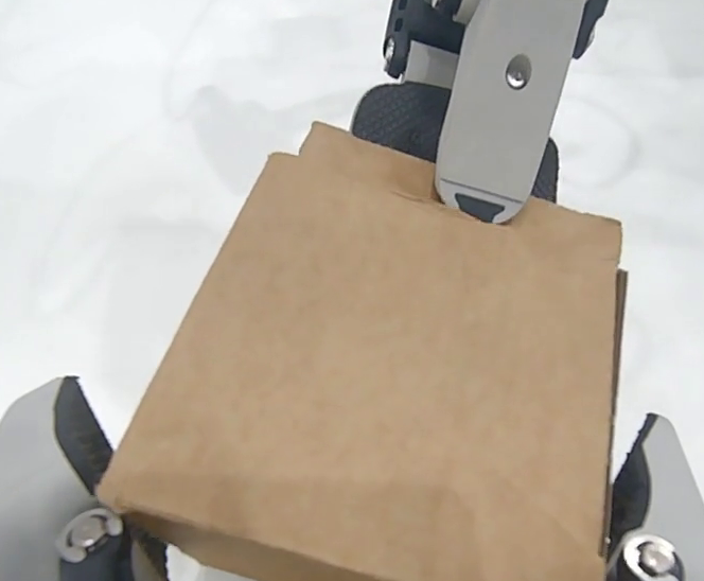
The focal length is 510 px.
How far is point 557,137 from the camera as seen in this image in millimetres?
268

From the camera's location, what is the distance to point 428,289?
0.330ft

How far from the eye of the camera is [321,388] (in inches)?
3.37

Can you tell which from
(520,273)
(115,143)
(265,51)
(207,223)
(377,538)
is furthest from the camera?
(265,51)

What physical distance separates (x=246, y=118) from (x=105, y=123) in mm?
61

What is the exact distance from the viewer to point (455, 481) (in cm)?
7.6

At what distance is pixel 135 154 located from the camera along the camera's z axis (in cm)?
23.1

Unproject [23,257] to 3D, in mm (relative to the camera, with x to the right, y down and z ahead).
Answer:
(-121, -12, 195)

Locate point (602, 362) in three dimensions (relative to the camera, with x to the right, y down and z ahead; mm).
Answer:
(48, 13, 93)

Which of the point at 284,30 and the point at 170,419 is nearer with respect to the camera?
the point at 170,419

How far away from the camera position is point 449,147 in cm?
11.2

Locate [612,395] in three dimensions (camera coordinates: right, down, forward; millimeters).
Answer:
(48, 19, 89)

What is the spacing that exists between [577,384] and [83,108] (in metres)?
0.244

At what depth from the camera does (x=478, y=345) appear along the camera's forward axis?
9.3 centimetres

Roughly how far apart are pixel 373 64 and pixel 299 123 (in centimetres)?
6.2

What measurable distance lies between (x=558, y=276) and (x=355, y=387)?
0.050 meters

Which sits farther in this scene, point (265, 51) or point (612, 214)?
point (265, 51)

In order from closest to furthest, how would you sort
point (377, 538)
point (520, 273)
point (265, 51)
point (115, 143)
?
point (377, 538), point (520, 273), point (115, 143), point (265, 51)

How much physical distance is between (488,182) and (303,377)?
5.9 centimetres

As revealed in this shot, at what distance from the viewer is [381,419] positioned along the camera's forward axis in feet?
0.270

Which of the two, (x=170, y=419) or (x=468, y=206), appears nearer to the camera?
(x=170, y=419)

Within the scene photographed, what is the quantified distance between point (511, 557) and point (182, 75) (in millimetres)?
262

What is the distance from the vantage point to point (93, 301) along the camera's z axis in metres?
0.187
